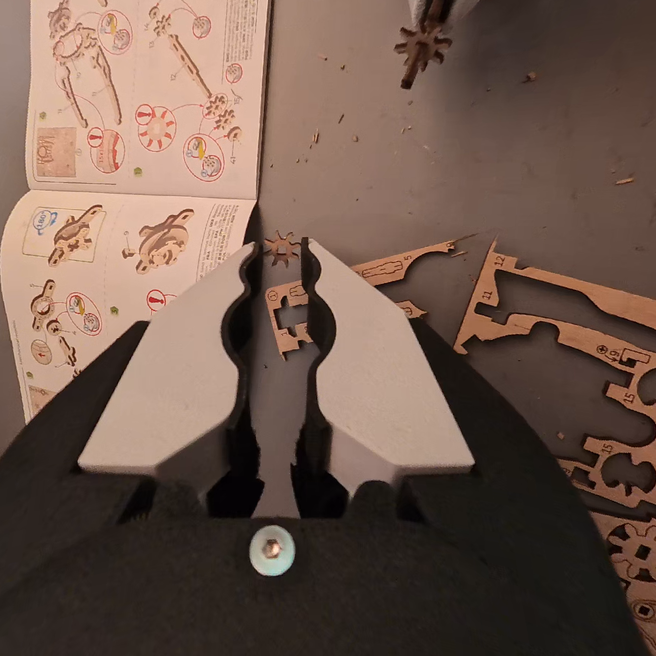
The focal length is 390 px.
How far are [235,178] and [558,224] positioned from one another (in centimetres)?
13.4

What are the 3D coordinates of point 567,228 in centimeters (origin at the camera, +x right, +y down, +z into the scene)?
(8.7, -3.9, 15.2)

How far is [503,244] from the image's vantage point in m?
0.157

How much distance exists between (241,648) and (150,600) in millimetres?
12

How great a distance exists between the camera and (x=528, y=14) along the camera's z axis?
0.139m

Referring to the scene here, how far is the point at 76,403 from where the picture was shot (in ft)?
0.236

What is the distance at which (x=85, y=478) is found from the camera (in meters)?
0.062

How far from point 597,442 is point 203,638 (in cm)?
16.0

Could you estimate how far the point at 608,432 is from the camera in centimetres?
16.4

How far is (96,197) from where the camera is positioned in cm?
18.6

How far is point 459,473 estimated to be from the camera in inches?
2.75

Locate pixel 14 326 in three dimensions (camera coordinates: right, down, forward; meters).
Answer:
(-0.178, -0.002, 0.201)

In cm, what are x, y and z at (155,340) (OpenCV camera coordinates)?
(-4.0, 0.2, 8.6)

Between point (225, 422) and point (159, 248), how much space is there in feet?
0.426

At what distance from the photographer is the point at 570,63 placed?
140 millimetres

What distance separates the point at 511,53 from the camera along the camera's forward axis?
143 millimetres

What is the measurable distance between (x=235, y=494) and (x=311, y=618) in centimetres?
16.6

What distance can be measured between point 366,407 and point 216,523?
1.31 inches
